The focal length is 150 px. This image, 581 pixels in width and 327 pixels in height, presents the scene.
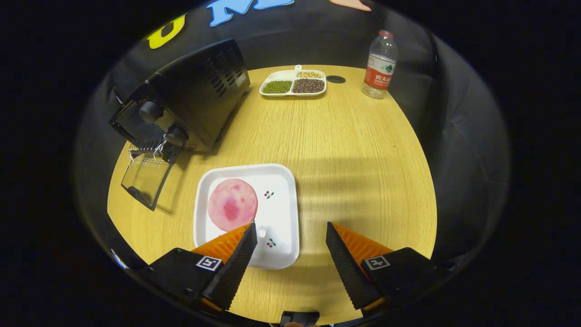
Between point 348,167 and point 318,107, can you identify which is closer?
point 348,167

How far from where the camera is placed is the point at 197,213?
16.7 centimetres

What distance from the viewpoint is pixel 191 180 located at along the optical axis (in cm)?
21.0

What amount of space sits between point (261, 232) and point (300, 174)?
0.334 feet

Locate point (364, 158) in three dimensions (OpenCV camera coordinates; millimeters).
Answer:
(103, -12, 199)

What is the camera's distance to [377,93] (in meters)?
0.27

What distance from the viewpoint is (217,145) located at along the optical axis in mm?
248

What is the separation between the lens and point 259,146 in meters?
0.23

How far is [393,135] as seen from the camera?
0.715ft

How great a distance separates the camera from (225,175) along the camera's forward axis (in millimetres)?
203

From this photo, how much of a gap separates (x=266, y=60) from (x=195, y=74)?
1.434 feet

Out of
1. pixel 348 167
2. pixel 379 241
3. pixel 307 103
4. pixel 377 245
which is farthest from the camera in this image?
pixel 307 103

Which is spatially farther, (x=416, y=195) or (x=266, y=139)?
(x=266, y=139)

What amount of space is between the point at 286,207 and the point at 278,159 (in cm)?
8.2

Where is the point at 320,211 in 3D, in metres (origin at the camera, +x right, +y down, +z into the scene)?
(0.030, 0.062, 0.165)

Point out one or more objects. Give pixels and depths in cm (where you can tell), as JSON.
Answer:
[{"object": "black toaster oven", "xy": [195, 97], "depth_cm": 15.2}, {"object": "clear water bottle", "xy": [381, 64]}, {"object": "white square plate", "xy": [277, 181], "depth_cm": 19.1}, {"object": "white divided dish", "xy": [293, 82], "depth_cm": 30.2}, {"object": "round wooden table", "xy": [353, 150], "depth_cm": 21.0}]

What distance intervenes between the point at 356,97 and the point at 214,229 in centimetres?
40.2

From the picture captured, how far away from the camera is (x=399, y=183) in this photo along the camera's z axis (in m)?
0.17
